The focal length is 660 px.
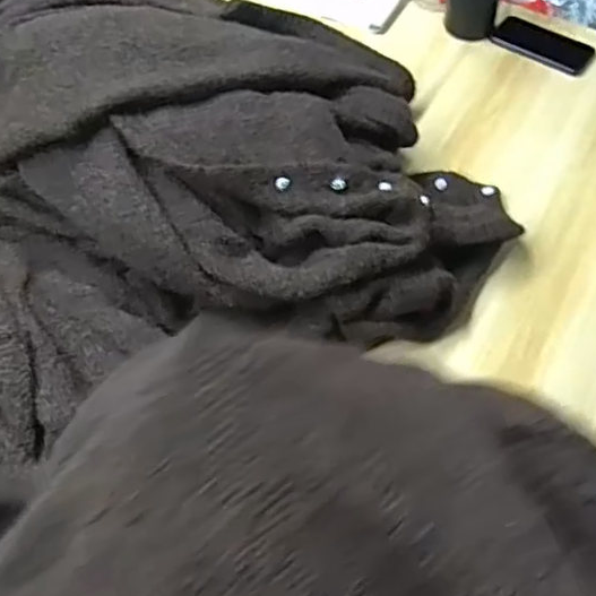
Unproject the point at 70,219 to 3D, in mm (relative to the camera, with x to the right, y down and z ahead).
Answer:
(-250, -88, 736)

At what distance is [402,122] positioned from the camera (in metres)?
0.816

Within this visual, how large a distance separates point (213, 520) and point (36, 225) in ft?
1.951

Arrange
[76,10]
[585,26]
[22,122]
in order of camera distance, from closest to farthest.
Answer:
[22,122] → [76,10] → [585,26]

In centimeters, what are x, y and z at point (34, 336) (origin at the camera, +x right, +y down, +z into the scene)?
(-22.2, 3.1, 57.3)

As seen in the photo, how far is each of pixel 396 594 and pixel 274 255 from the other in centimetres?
52.2

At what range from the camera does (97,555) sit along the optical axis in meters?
0.283

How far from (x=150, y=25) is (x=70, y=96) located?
148mm

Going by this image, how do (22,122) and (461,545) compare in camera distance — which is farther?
(22,122)

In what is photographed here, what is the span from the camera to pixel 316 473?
0.260 meters

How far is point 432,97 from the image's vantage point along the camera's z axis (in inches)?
37.62

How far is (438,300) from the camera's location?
0.707m

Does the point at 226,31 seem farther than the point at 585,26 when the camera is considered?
No

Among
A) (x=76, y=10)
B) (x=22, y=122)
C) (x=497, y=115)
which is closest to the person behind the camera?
(x=22, y=122)

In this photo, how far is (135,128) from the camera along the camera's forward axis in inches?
27.45

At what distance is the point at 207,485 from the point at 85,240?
54.1cm

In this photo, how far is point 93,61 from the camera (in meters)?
0.722

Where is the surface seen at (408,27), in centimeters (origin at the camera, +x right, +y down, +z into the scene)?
(18.1, -44.1, 104.0)

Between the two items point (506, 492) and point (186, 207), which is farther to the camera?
point (186, 207)

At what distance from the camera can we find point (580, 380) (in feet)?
2.342

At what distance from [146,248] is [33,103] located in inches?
7.71

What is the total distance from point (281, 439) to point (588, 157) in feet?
2.567

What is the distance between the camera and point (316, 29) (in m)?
0.920
